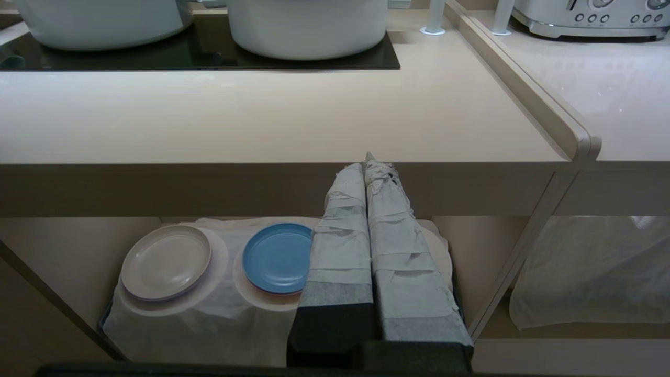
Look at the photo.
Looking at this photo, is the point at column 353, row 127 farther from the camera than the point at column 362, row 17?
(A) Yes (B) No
B
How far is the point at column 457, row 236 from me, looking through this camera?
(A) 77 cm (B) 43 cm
A
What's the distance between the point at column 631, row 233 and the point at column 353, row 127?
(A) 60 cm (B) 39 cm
A
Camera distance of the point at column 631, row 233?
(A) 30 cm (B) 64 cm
B
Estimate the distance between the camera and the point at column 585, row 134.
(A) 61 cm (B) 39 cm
B
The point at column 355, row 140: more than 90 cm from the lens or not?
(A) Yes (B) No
B
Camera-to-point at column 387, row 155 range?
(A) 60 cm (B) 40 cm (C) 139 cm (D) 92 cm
B
